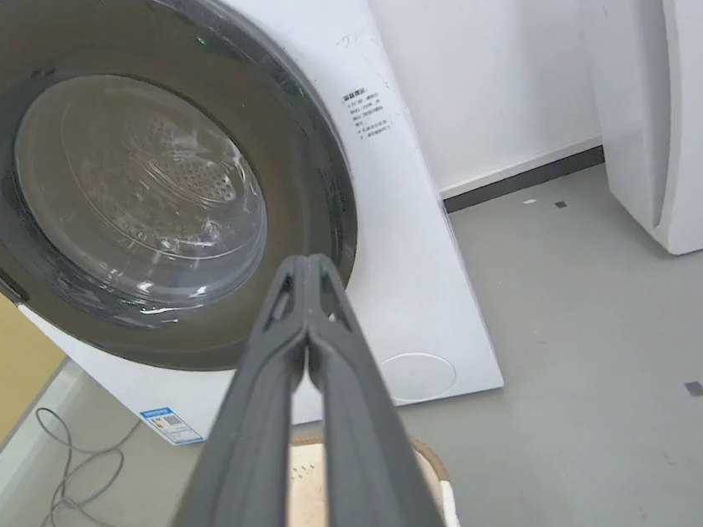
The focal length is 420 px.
The surface at column 594, row 498 or the surface at column 96, row 413, which one's closer?
The surface at column 594, row 498
What distance is the surface at column 253, row 166 from the camera at?
39.3 cm
Depth to the surface at column 573, row 176, please.
95.5 cm
Work out how far the surface at column 596, row 15 is from the camera's viewpoint.
59.2 cm
The surface at column 256, row 113 or the surface at column 91, row 492: which one is nearer the camera?
The surface at column 256, row 113
